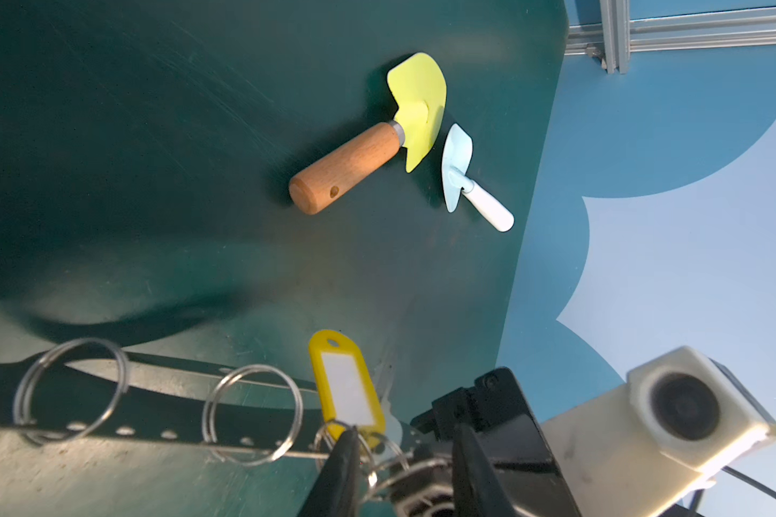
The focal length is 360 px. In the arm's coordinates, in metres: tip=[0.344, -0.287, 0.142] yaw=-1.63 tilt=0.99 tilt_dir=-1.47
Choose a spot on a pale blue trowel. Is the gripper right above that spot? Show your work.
Pale blue trowel: at (458, 184)
Going straight down, the gripper lands at: (164, 309)
Error right in the picture ≈ 0.266 m
Error up in the picture ≈ 0.009 m
Picture right, in the arm's axes = (cos(yaw), sin(yaw)) = (cos(-1.63), sin(-1.63)) = (-0.059, -0.998)
Picture up, in the arm's axes = (-sin(yaw), cos(yaw)) = (0.998, -0.059)
Move = error right * picture right + error up * picture up = 0.266 * (-0.059, -0.998) + 0.009 * (0.998, -0.059) = (-0.007, -0.266) m
Target = tip + move = (0.344, -0.287) + (-0.007, -0.266) = (0.337, -0.553) m
Length of the move = sqrt((-0.007)^2 + (-0.266)^2) = 0.266 m
Lined up (within 0.02 m)? 0.266 >= 0.02, so no
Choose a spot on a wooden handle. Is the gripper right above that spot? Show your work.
Wooden handle: at (319, 184)
Going straight down, the gripper lands at: (164, 309)
Error right in the picture ≈ 0.076 m
Error up in the picture ≈ 0.042 m
Picture right, in the arm's axes = (cos(yaw), sin(yaw)) = (cos(-1.63), sin(-1.63)) = (-0.059, -0.998)
Picture up, in the arm's axes = (-sin(yaw), cos(yaw)) = (0.998, -0.059)
Move = error right * picture right + error up * picture up = 0.076 * (-0.059, -0.998) + 0.042 * (0.998, -0.059) = (0.037, -0.078) m
Target = tip + move = (0.344, -0.287) + (0.037, -0.078) = (0.381, -0.365) m
Length of the move = sqrt(0.037^2 + (-0.078)^2) = 0.086 m
Lined up (within 0.02 m)? 0.086 >= 0.02, so no
